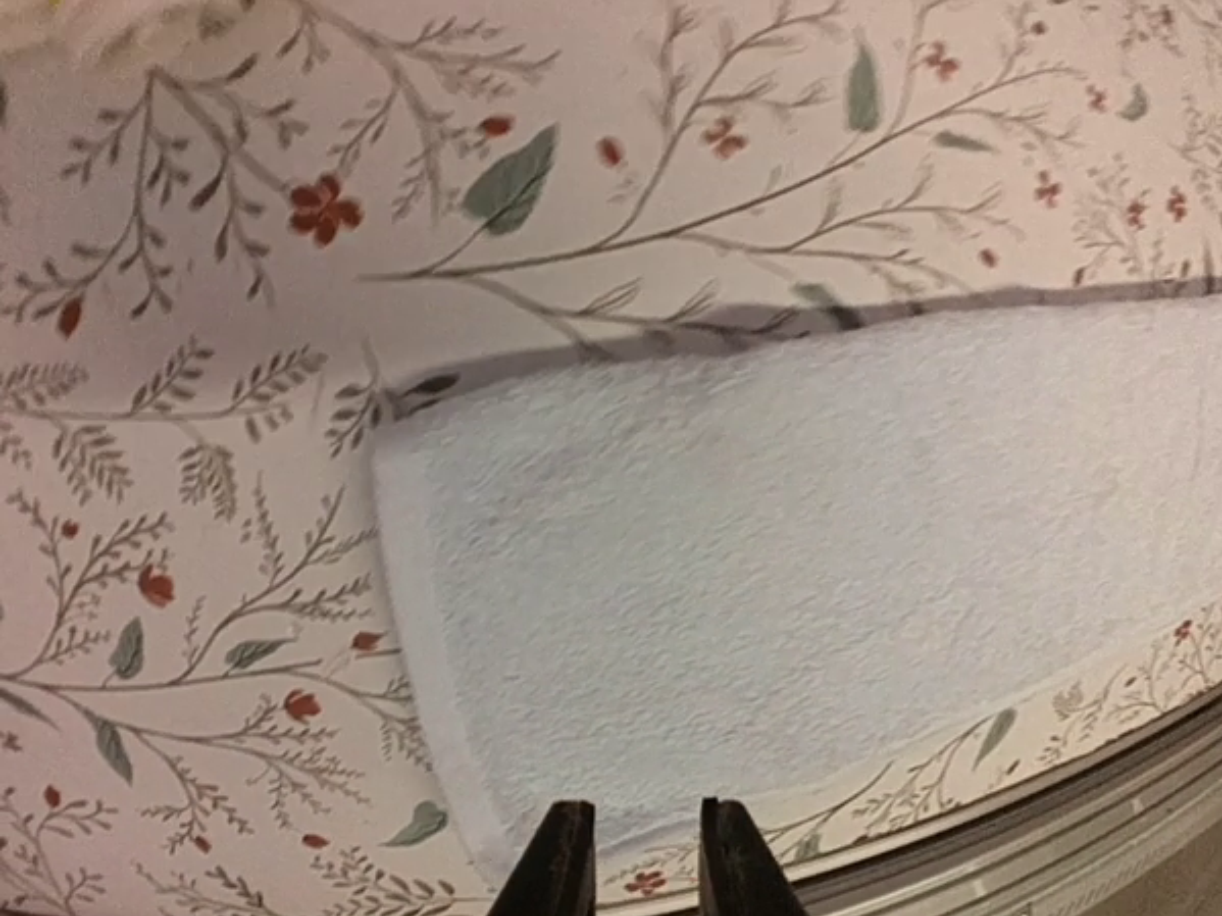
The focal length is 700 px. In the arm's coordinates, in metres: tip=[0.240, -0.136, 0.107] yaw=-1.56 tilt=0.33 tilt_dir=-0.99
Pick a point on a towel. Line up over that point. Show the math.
Towel: pixel (686, 578)
Spot straight below the gripper: (544, 561)
Error right in the image: about 0.042 m
Error up in the image: about -0.010 m
Image right, in the arm's axes = (cos(yaw), sin(yaw)) = (cos(-1.56), sin(-1.56)) = (0.011, -1.000)
Image up, in the arm's axes = (-sin(yaw), cos(yaw)) = (1.000, 0.011)
Move = error right * image right + error up * image up = 0.042 * (0.011, -1.000) + (-0.010) * (1.000, 0.011) = (-0.010, -0.042) m
Target = tip + move = (0.240, -0.136) + (-0.010, -0.042) = (0.230, -0.178) m
Distance to move = sqrt((-0.010)^2 + (-0.042)^2) = 0.043 m
Lined up to begin with (within 0.02 m)? 0.043 >= 0.02, so no
